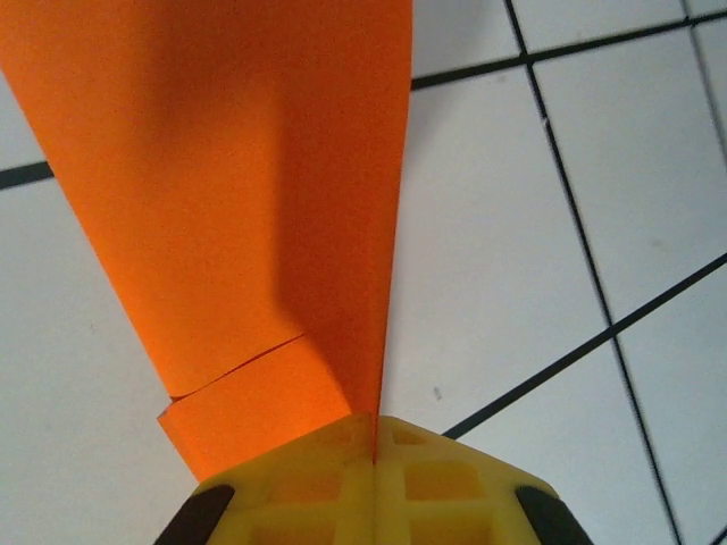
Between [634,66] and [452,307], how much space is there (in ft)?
0.42

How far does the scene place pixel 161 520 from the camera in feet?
0.33

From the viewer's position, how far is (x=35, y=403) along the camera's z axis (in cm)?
9.2

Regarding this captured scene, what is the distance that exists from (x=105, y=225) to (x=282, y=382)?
5.4 cm

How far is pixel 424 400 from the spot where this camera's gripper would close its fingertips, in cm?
3.9

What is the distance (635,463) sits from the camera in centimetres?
16.3

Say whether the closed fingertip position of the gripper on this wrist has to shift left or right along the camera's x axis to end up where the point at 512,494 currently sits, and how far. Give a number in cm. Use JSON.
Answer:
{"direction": "right", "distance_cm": 2.0}

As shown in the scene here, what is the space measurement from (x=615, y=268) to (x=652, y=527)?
0.10 meters

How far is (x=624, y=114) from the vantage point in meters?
0.17

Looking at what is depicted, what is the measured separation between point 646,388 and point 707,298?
53mm

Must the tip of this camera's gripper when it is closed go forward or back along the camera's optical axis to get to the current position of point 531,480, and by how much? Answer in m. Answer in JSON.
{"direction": "back", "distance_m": 0.028}

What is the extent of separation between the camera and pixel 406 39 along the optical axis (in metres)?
0.13

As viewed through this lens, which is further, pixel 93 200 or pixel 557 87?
pixel 557 87

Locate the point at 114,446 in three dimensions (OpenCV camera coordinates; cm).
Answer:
(-5.4, 3.7, 9.7)

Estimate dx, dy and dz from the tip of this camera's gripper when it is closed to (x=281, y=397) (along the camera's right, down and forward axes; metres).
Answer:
(-0.021, -0.004, 0.017)

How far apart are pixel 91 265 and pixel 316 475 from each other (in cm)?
6.7

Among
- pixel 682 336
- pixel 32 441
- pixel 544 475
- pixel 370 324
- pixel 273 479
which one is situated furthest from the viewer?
pixel 682 336

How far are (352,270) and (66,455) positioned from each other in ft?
0.25

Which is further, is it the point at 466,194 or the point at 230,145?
the point at 466,194

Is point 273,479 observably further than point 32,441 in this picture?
No

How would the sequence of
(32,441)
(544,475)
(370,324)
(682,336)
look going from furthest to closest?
(682,336), (544,475), (370,324), (32,441)

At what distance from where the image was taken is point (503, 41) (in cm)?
14.8

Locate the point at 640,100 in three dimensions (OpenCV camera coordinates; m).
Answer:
(0.109, -0.069, 0.175)

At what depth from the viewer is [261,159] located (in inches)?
4.33

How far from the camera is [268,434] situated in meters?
0.11

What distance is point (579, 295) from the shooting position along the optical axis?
0.16 metres

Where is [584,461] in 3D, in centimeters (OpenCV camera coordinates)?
(7.6, 6.4, 15.2)
